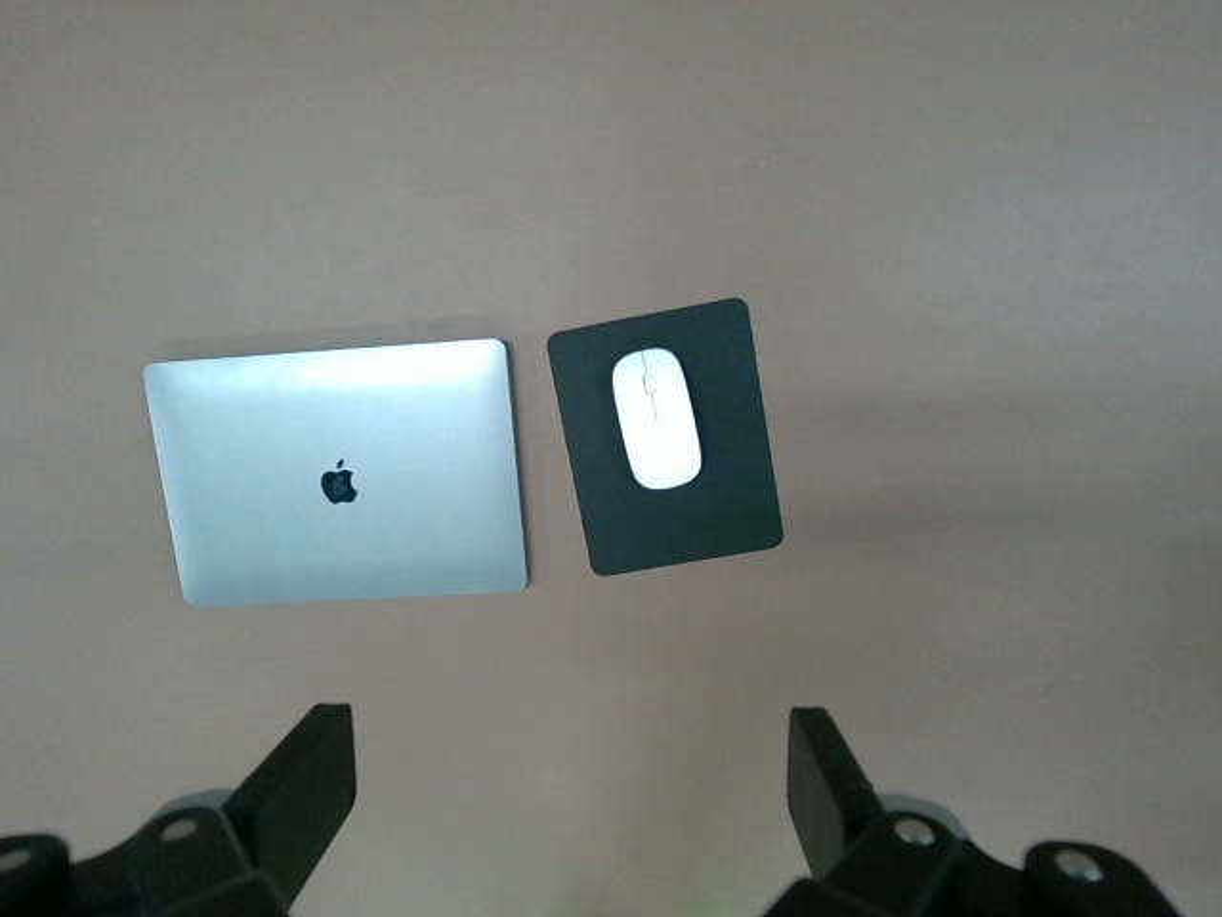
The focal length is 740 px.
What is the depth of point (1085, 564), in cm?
62.0
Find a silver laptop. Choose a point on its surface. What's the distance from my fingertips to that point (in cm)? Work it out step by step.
Where the fingertips would meet: pixel (570, 746), depth ~ 16.4 cm
Silver laptop: pixel (329, 472), depth ~ 61.7 cm
Forward = object depth - fingertip depth = 61.7 - 16.4 = 45.3 cm
Right of the fingertips ~ -23.0 cm
Down from the fingertips ~ -5.7 cm
Total distance = sqrt(forward**2 + right**2 + down**2) = sqrt(45.3**2 + (-23.0)**2 + (-5.7)**2) = 51.1 cm
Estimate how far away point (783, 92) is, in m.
0.564
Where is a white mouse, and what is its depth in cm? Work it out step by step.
Position in the image: (646, 381)
Opposite edges: (641, 352), (671, 488)
Size in the image = sqrt((671 - 641)**2 + (488 - 352)**2) = 139 px
Actual size ~ 11.2 cm
Distance from the camera = focal length * actual size / size in the image = 740 * 11.2 / 139 = 59.6 cm
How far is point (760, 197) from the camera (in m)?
0.578
